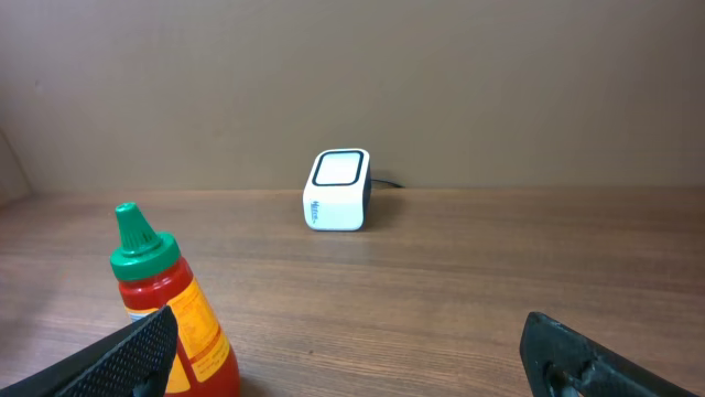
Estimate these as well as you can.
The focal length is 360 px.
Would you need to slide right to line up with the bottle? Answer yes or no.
No.

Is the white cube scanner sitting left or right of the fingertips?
Left.

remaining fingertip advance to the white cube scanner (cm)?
40.4 centimetres.

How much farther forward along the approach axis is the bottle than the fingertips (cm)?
10.5 centimetres.

